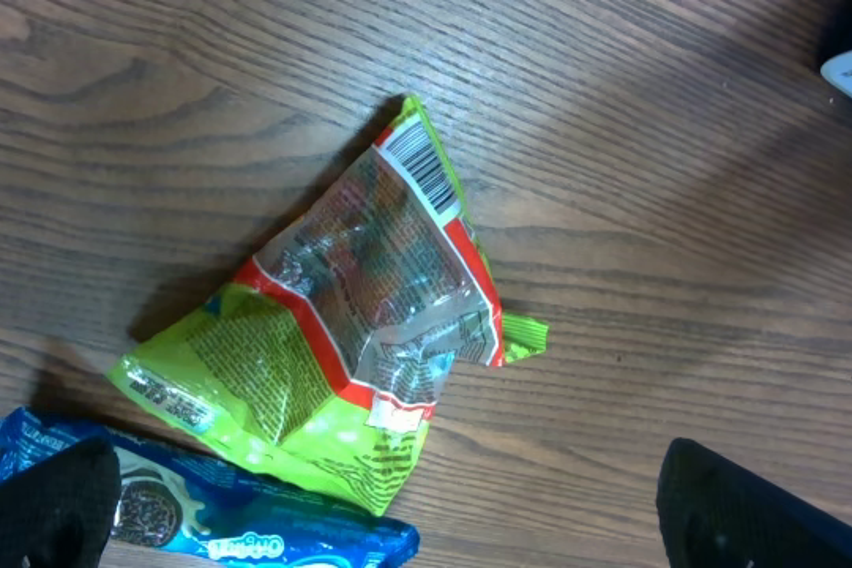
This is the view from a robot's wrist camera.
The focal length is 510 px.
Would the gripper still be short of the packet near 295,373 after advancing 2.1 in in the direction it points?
Yes.
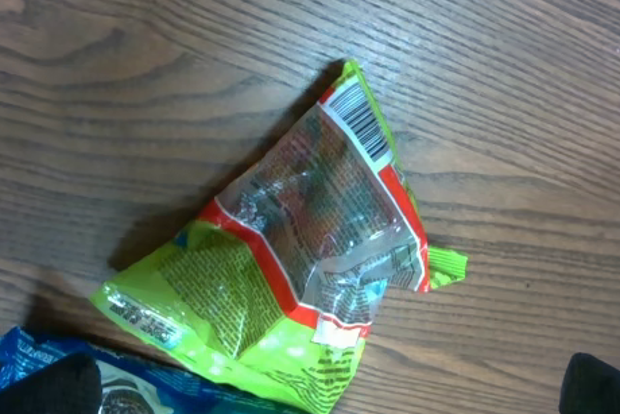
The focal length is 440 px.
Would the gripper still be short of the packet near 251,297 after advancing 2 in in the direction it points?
Yes.
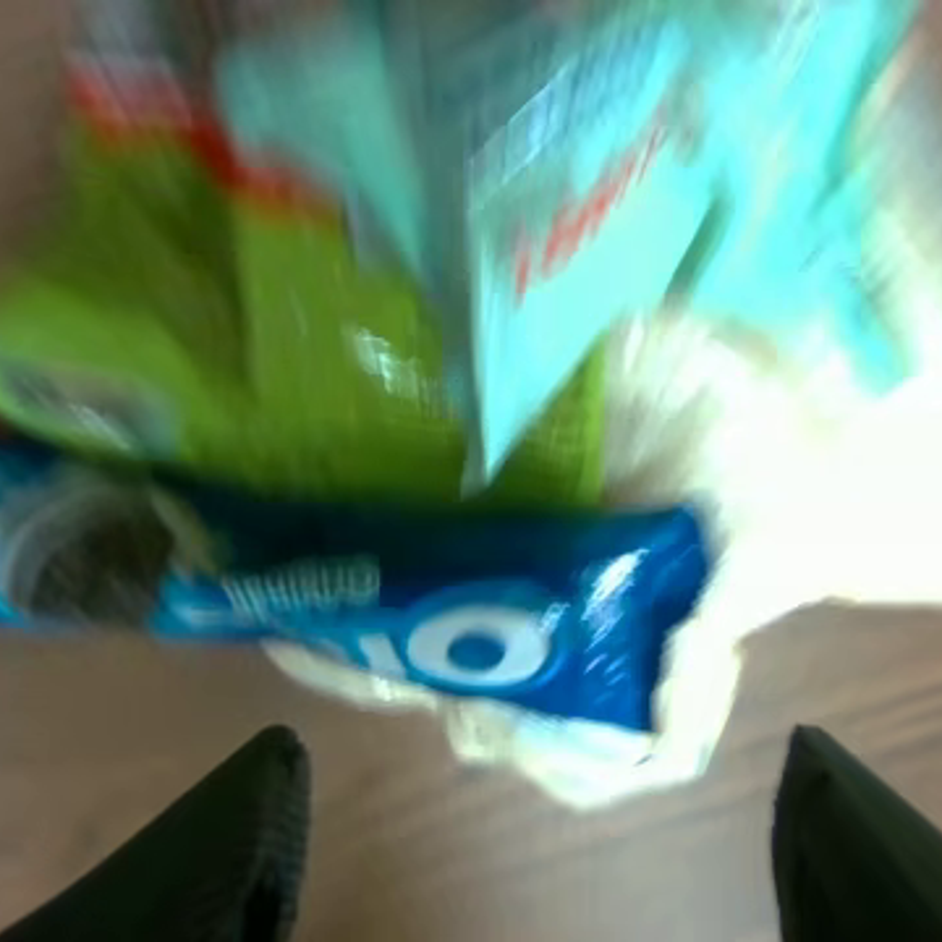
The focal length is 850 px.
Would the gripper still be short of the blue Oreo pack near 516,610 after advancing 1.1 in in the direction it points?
Yes.
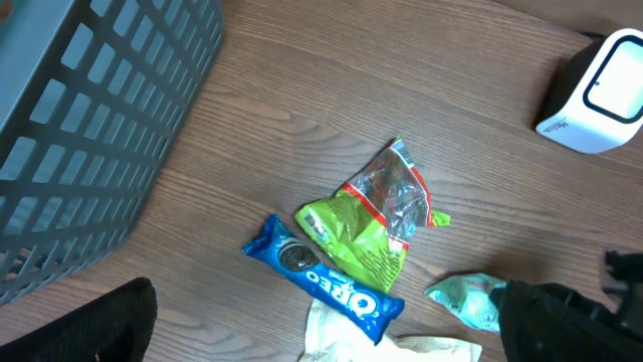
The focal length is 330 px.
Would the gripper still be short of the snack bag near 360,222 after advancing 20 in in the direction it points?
No.
